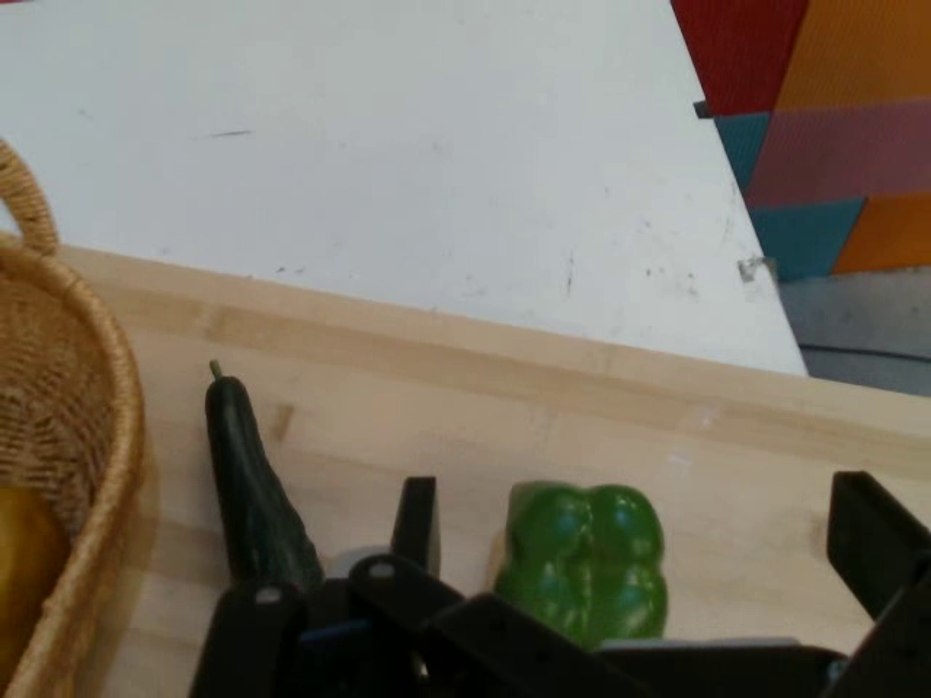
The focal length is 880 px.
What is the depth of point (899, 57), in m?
0.845
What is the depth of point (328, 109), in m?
0.565
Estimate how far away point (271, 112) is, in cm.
56.6
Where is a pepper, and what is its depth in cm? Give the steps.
Position in the image: (584, 562)
Edges: (501, 566), (661, 566)
Size in the image = 661 - 501 = 160 px
Physical size ≈ 5.4 cm
Depth = focal length · physical size / size in the image = 880 · 5.4 / 160 = 29.7 cm
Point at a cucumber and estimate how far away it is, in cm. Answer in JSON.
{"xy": [256, 479], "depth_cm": 37.6}
